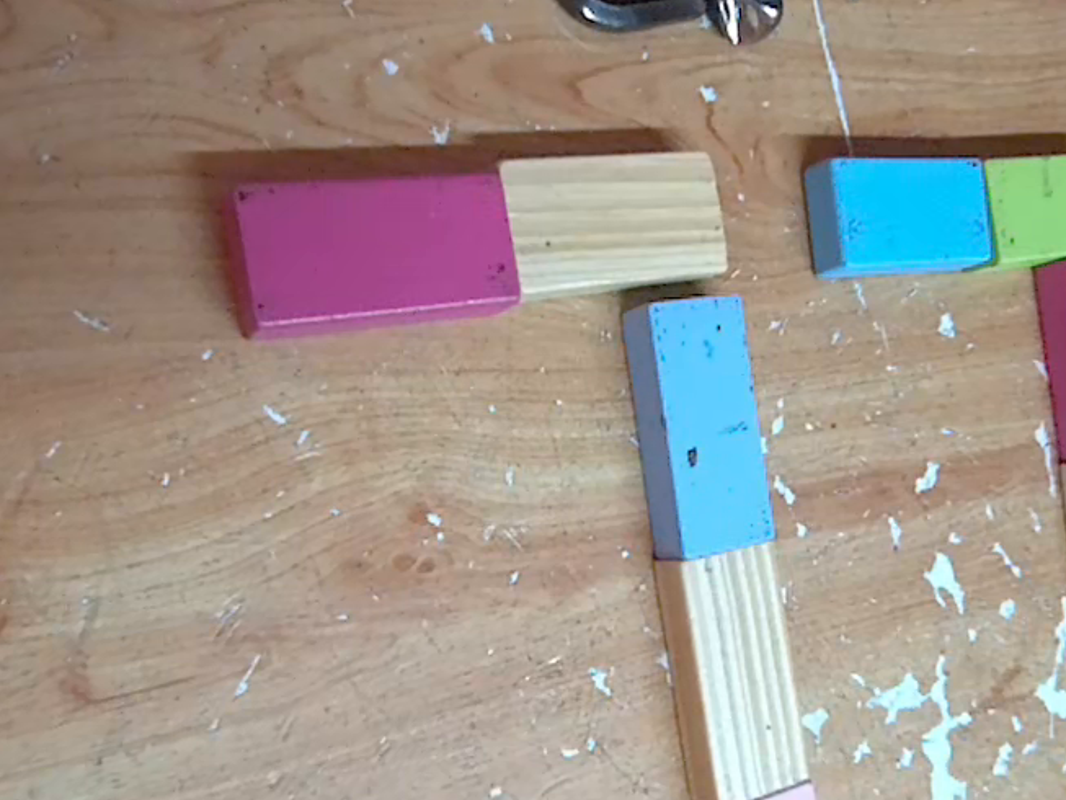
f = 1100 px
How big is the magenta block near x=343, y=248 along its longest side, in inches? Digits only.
2.4
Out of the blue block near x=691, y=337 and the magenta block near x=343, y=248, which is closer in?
magenta block
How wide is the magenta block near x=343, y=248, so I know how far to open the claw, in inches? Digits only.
1.2
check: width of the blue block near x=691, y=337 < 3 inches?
yes
